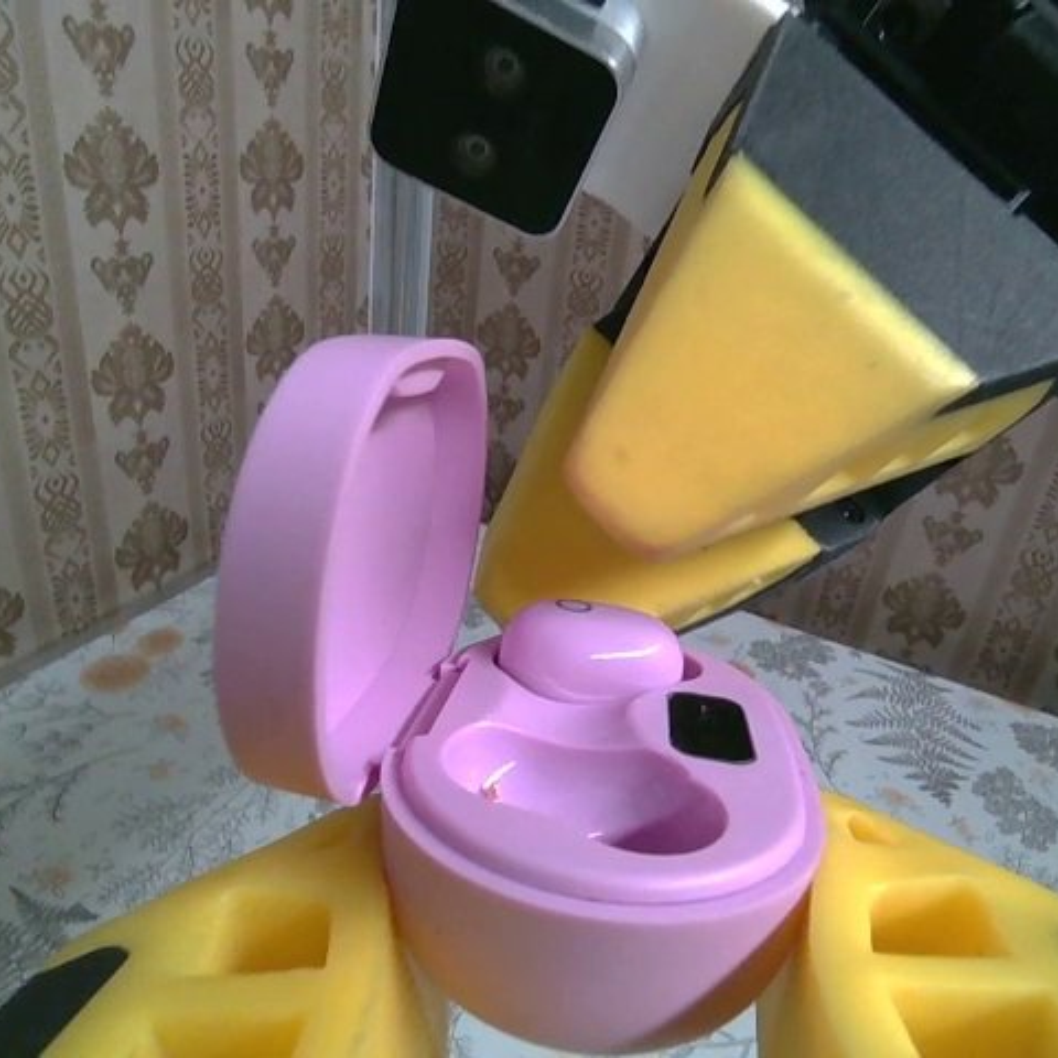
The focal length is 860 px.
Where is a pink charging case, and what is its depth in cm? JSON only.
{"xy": [605, 814], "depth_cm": 7.9}
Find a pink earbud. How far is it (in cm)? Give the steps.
Position in the image: (576, 651)
Edge pixels: (499, 651), (679, 651)
Apparent span = 679 - 499 = 180 px
True span: about 2.0 cm
Depth = focal length * true span / apparent span = 860 * 2.0 / 180 = 9.6 cm
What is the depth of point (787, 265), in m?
0.086
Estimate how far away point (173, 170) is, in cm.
58.2
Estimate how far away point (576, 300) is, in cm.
76.7
